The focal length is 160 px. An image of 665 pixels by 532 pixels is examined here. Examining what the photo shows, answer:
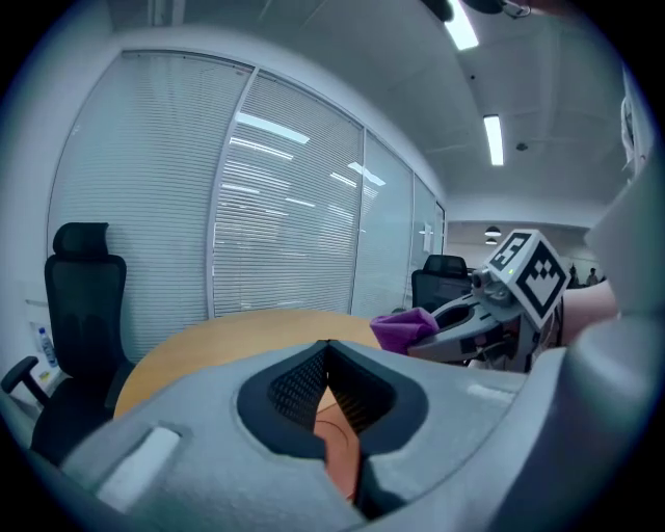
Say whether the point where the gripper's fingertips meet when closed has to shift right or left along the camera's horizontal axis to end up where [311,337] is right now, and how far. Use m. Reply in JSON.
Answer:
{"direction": "left", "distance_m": 0.093}

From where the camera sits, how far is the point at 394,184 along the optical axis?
175.4 centimetres

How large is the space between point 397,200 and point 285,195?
4.805 ft

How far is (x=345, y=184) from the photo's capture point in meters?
1.279

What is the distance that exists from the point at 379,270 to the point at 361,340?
1.177m

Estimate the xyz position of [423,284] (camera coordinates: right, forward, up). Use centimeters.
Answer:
(80.5, 125.5, -17.7)

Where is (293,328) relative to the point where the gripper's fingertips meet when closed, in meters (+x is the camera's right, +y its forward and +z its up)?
(-0.181, 0.566, -0.243)

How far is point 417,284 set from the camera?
1.290 metres

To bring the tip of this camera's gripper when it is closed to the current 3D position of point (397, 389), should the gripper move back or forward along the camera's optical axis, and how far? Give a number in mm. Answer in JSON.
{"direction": "back", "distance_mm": 55}

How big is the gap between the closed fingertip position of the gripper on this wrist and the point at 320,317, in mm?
780

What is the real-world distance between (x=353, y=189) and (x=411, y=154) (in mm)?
1696

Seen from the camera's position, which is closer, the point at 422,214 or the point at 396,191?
the point at 396,191

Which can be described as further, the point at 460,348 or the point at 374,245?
the point at 374,245

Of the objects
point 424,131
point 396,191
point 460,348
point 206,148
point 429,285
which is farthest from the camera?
point 424,131

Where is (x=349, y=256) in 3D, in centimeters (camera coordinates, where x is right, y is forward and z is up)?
(16.2, 139.2, 7.1)

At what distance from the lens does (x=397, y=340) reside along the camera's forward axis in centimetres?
15.8

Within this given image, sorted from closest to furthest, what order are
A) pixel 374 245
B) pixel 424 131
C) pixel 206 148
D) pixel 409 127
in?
pixel 206 148
pixel 374 245
pixel 409 127
pixel 424 131

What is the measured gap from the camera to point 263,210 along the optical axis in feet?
2.950

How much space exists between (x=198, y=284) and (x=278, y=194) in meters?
0.728

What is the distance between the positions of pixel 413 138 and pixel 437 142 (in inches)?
36.04

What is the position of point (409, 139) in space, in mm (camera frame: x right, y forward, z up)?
(1285, 2016, 2043)

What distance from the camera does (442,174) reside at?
3042 millimetres

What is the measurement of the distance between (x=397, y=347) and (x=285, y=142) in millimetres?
1266

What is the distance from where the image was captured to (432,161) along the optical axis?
105.06 inches

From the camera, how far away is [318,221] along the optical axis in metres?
1.157

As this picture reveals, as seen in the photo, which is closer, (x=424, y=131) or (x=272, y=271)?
(x=272, y=271)

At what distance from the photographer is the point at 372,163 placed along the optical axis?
147.4cm
